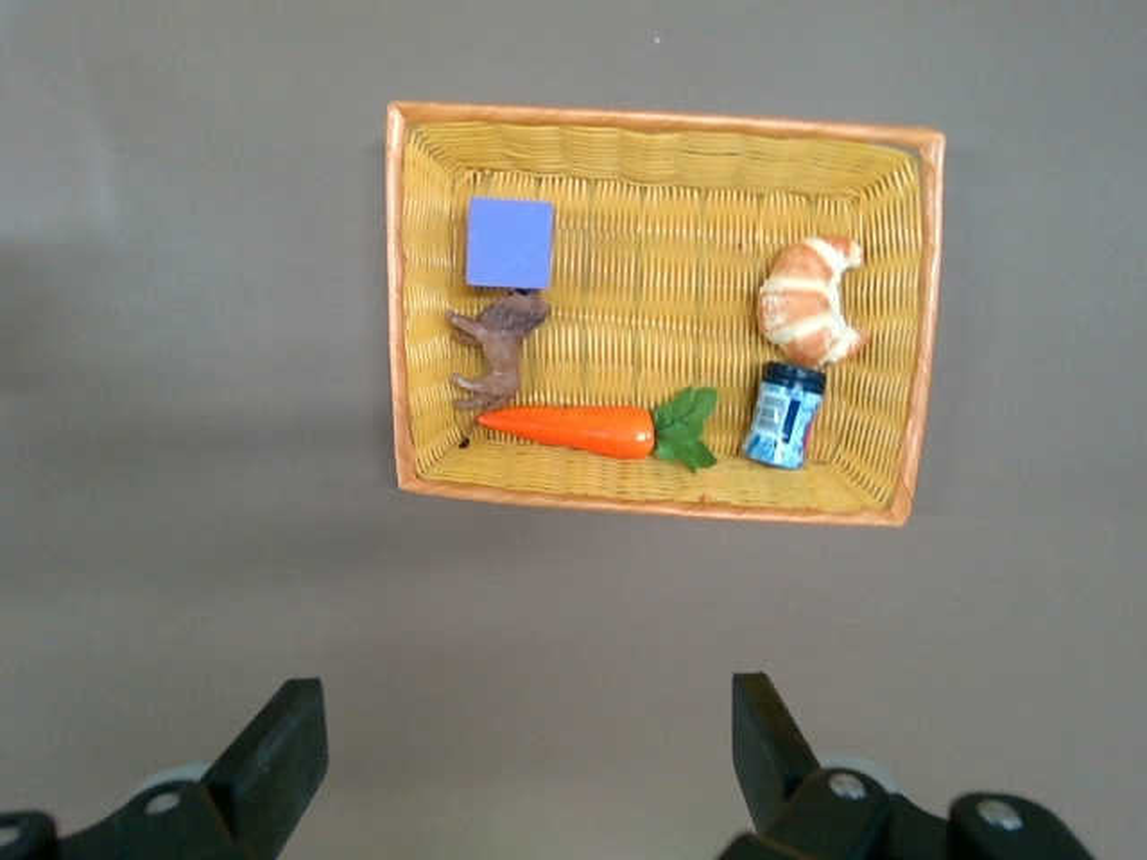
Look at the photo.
I'm curious how wide the yellow basket is.
(a) 61.6 cm
(b) 25.3 cm
(c) 16.2 cm
(d) 39.5 cm
Answer: (d)
Between the yellow basket at (678, 206) and the croissant at (798, 300), how far is it?
(a) 12.1 cm
(b) 8.4 cm
(c) 17.4 cm
(d) 25.2 cm
Answer: (a)
What's the camera's distance to the croissant at (798, 300)?
(a) 25.0 cm
(b) 217.6 cm
(c) 51.4 cm
(d) 105.8 cm
Answer: (c)
